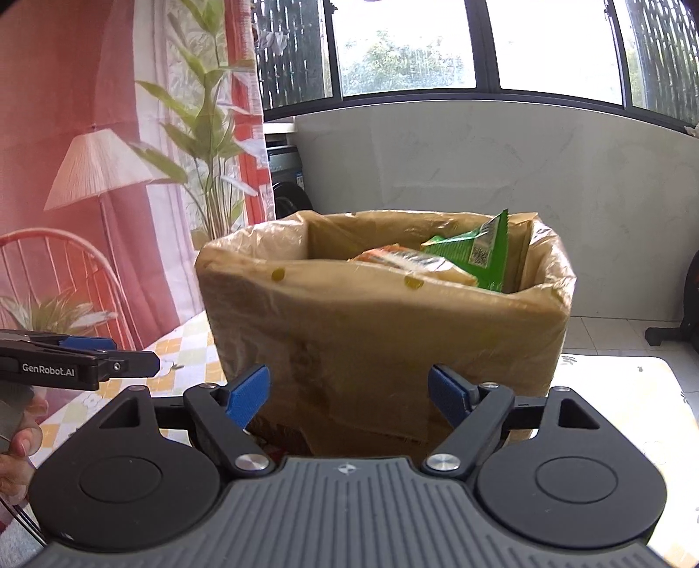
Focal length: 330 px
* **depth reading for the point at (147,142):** 51cm
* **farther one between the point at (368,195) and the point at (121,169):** the point at (368,195)
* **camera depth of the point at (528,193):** 120cm
